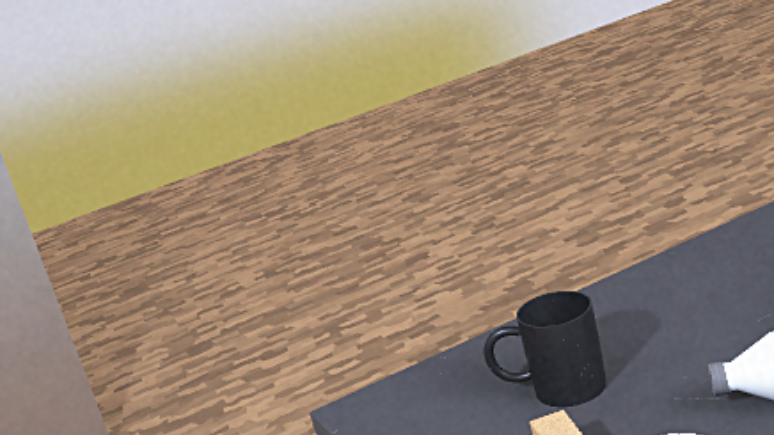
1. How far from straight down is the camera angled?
Around 70°
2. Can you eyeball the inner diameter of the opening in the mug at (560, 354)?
Around 0.07 meters
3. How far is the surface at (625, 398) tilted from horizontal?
Around 0°
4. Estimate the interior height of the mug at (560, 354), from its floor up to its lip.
Around 0.09 meters
